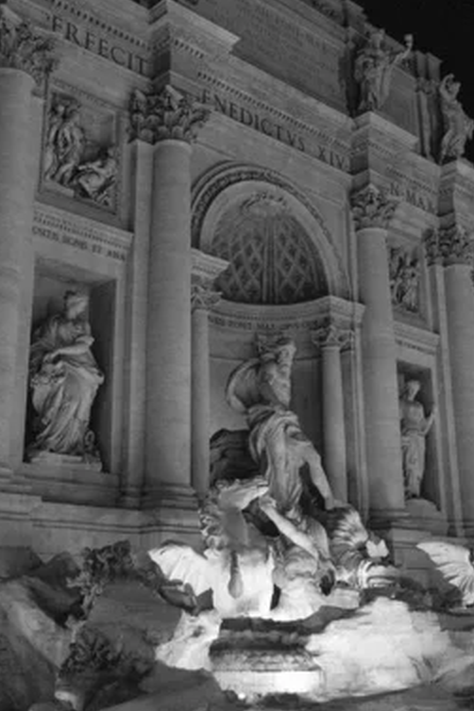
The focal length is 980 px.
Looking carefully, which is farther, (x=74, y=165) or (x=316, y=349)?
(x=316, y=349)

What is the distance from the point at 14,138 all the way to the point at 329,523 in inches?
332

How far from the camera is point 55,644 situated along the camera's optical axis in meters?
10.9

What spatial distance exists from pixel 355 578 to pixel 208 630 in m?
6.28

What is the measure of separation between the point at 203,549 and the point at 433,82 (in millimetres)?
16272

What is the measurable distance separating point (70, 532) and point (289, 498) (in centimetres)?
475

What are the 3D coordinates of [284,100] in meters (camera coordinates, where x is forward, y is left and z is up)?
(20.59, -1.00, 5.39)

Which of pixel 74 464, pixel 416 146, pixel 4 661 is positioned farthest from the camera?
pixel 416 146

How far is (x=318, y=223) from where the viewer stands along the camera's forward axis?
21.0 meters

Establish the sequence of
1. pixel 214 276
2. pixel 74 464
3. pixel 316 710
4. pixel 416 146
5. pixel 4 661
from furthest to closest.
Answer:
1. pixel 416 146
2. pixel 214 276
3. pixel 74 464
4. pixel 4 661
5. pixel 316 710

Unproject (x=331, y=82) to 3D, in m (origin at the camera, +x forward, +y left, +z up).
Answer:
(22.35, -2.17, 6.30)

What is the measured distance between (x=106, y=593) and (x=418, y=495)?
12.5 m

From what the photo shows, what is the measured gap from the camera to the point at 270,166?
20261 mm

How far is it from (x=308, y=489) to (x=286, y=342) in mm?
2883

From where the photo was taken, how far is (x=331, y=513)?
58.4ft

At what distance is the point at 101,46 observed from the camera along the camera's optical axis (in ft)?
57.3

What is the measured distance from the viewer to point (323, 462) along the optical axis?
66.0 ft

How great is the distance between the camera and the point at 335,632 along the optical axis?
1211cm

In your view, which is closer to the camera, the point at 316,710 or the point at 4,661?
the point at 316,710

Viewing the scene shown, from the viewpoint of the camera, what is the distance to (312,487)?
748 inches

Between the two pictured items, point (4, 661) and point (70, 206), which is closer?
point (4, 661)

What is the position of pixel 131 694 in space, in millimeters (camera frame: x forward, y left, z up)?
(9245, 972, -3133)

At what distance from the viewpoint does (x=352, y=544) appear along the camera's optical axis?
56.4 feet
